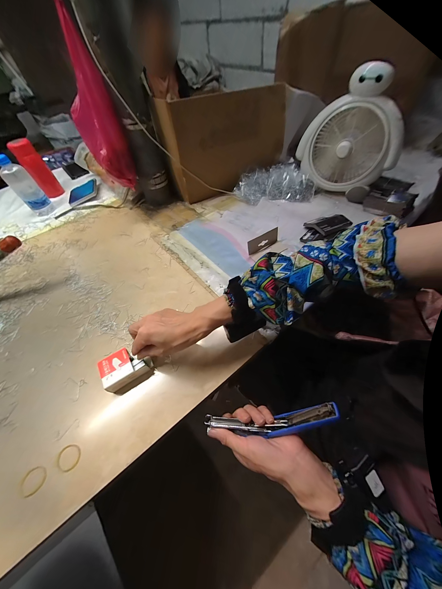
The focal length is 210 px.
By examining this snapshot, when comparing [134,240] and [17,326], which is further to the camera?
[134,240]

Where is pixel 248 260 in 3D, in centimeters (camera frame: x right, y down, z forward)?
(7.1, -8.7, 52.6)

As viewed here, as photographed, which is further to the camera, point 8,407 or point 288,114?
point 288,114

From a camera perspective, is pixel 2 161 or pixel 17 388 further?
pixel 2 161

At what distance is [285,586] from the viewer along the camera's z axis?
64.9 cm

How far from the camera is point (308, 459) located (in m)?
0.262

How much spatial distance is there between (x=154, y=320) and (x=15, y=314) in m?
0.396

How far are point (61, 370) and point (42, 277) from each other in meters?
0.287

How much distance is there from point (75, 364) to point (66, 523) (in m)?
0.219

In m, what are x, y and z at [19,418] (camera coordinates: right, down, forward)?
(-0.335, 0.207, 0.345)

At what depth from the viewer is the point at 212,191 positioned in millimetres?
687

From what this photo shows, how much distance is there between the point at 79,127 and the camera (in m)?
0.504

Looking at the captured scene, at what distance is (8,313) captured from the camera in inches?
18.66

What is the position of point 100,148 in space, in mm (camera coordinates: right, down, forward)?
(-292, -355, 504)

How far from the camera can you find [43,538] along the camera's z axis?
0.262 meters

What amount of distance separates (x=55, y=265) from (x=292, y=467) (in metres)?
0.680

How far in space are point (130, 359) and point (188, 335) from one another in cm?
13.6

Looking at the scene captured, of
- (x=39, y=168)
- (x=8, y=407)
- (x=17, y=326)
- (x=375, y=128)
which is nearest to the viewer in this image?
(x=8, y=407)

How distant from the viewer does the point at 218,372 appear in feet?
1.207

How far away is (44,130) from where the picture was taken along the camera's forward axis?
5.900 feet

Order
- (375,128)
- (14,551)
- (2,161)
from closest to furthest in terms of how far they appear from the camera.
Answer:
(14,551) → (375,128) → (2,161)

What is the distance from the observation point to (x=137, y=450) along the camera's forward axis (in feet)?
1.009

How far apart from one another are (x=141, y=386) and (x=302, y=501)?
27.6 centimetres
